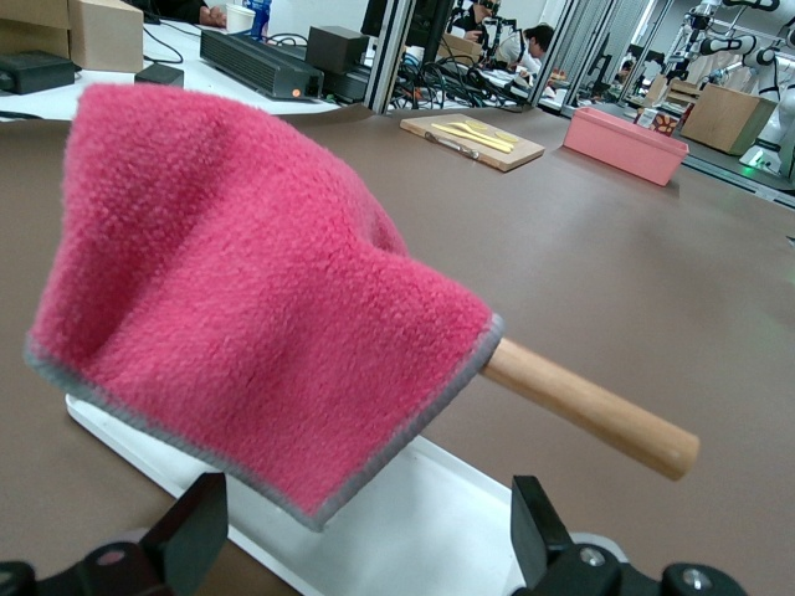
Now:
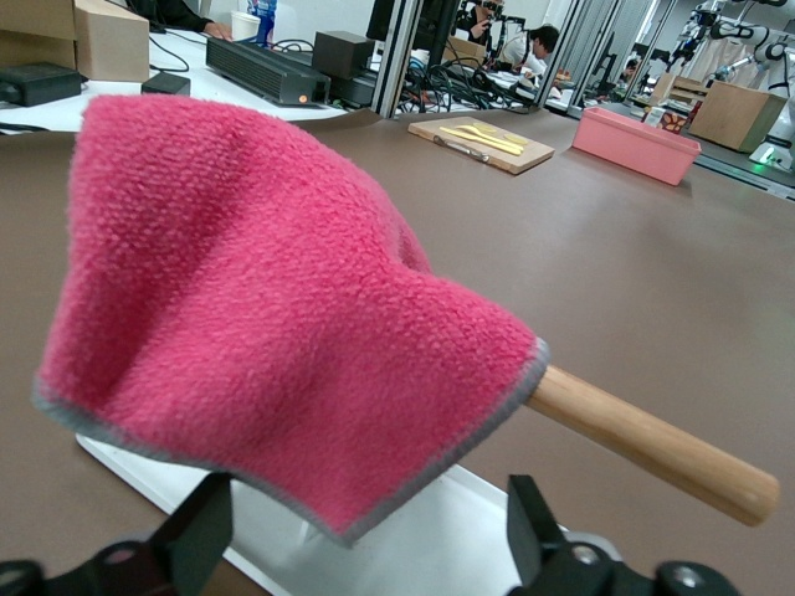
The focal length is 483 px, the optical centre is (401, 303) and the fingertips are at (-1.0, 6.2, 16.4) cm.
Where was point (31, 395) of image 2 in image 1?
[23, 353]
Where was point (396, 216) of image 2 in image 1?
[372, 203]
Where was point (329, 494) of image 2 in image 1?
[300, 474]
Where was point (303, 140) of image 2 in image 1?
[282, 130]
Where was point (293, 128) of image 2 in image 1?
[274, 119]
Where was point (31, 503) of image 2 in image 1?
[25, 468]
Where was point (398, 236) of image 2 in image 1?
[372, 221]
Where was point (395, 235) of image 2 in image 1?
[367, 219]
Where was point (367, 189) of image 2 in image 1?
[340, 176]
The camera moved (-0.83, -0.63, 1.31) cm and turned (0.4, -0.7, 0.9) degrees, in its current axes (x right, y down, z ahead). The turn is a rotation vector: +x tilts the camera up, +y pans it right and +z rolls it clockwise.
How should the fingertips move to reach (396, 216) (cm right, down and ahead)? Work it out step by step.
Same point in image 1: (372, 203)
Lens distortion: small
Corrected for the turn = (372, 203) rotated by (-0.4, 0.7, -0.9) degrees = (376, 207)
Shift in x = 376 - 396 = -20 px
Pixels from centre = 376 - 401 = -25 px
Depth = (focal length * move right - pixels from centre * move ahead) / shift = (483 * (-0.83) - (-25) * 1.31) / (-20) = (-400.89 - (-32.75)) / (-20) = -368.14 / (-20) = 18.4 cm
Right of the camera = (x - centre x) * depth / focal length = (396 - 401) * 18.4 / 483 = -0.2 cm
Down from the camera = (y - centre y) * depth / focal length = (216 - 303) * 18.4 / 483 = -3.3 cm
From the fingertips = (right, down, depth) - fingertips = (-0.2, -3.3, 18.4) - (-1.0, 6.2, 16.4) = (0.8, -9.5, 2.0) cm
Between the fingers? no
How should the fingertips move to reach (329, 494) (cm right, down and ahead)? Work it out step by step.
Same point in image 1: (300, 474)
Lens distortion: small
Corrected for the turn = (300, 474) rotated by (-0.4, 0.7, -0.9) degrees = (309, 479)
Shift in x = 309 - 329 = -20 px
Pixels from centre = 309 - 401 = -92 px
Depth = (focal length * move right - pixels from centre * move ahead) / shift = (483 * (-0.83) - (-92) * 1.31) / (-20) = (-400.89 - (-120.52)) / (-20) = -280.37 / (-20) = 14.0 cm
Right of the camera = (x - centre x) * depth / focal length = (329 - 401) * 14.0 / 483 = -2.1 cm
Down from the camera = (y - centre y) * depth / focal length = (494 - 303) * 14.0 / 483 = 5.5 cm
From the fingertips = (right, down, depth) - fingertips = (-2.1, 5.5, 14.0) - (-1.0, 6.2, 16.4) = (-1.1, -0.7, -2.4) cm
Between the fingers? yes
